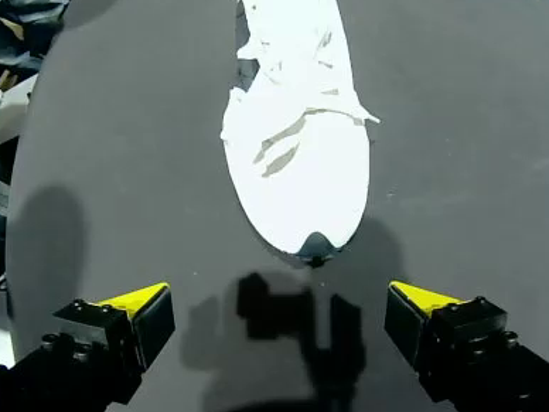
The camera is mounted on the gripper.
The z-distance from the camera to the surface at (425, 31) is 0.271 meters.
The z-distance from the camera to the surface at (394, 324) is 0.108 meters.
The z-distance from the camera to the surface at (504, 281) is 0.199 meters.
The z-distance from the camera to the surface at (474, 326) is 0.065 meters.
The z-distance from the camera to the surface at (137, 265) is 0.232 meters.
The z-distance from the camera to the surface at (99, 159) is 0.262 meters.
